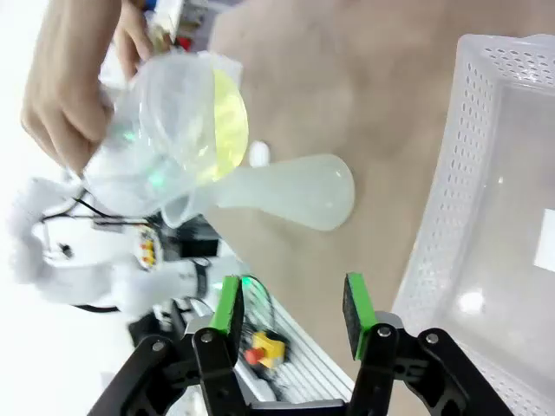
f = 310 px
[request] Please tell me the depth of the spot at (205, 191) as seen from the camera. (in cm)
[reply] 28.8 centimetres.
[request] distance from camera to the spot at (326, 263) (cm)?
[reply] 44.5 centimetres.
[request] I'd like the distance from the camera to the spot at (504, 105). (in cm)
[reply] 23.3 centimetres.
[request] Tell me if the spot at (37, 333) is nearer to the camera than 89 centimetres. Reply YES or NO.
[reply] NO.
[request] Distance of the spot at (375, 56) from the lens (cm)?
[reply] 36.3 centimetres.
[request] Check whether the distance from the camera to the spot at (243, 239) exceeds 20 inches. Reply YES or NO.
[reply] YES.
